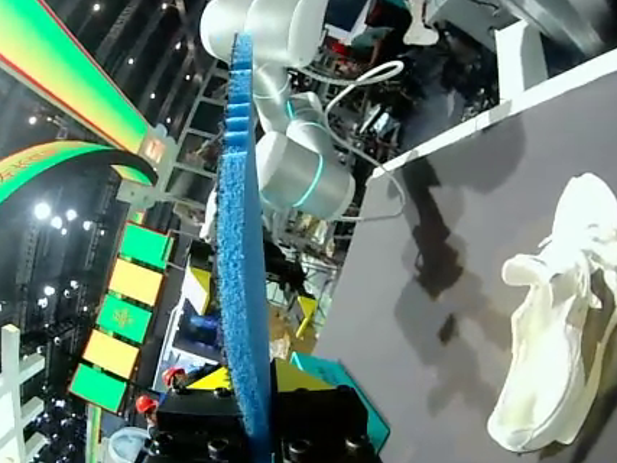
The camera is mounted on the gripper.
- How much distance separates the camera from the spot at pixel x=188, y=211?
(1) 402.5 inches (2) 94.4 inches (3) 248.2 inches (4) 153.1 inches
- (2) 94.4 inches
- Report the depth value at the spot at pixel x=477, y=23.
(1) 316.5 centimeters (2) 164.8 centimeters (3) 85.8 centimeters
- (3) 85.8 centimeters
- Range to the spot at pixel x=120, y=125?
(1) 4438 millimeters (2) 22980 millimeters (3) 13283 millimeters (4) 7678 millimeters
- (1) 4438 millimeters
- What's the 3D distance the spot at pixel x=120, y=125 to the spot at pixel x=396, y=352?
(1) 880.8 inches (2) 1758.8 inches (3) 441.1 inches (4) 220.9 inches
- (4) 220.9 inches
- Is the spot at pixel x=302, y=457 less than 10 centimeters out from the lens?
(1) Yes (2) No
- (1) Yes
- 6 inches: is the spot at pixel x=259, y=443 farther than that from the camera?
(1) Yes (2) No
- (2) No
